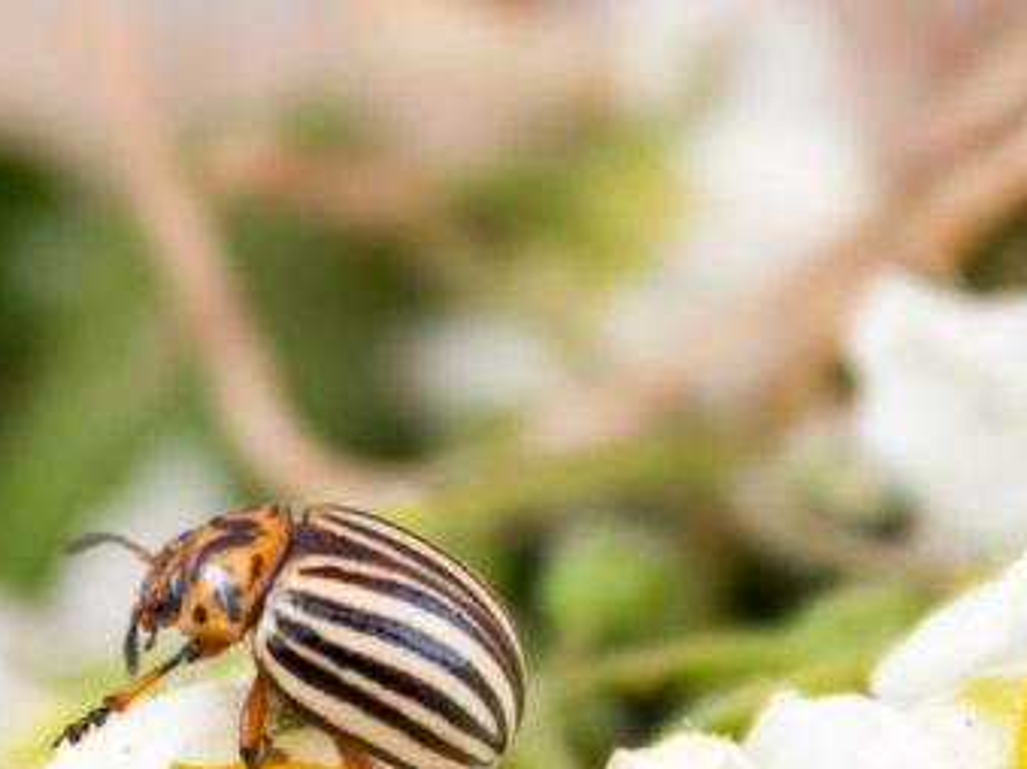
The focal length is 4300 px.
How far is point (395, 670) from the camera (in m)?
0.096
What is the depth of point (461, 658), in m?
0.097
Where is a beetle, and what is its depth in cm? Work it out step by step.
Position in the image: (334, 637)
Endpoints: (68, 546), (522, 697)
Size in the image = √((522 - 68)² + (697 - 546)²) = 478 px
Real size ≈ 1.1 cm
Depth = focal length · real size / size in the image = 4300 · 1.1 / 478 = 9.9 cm
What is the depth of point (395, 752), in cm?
9.7
